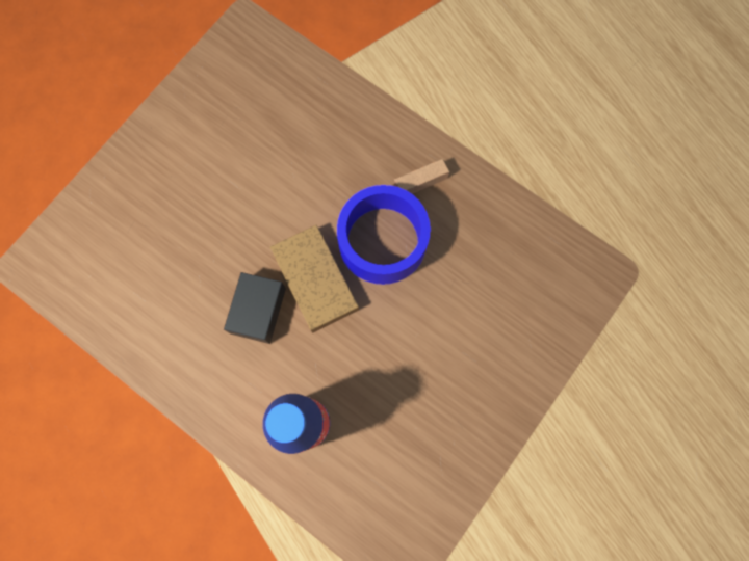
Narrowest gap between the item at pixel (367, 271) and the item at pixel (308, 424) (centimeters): 13.5 centimeters
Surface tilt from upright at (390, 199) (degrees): 0 deg
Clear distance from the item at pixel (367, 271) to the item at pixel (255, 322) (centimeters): 6.8 centimeters
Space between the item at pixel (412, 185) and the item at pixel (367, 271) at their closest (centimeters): 0.6 centimeters
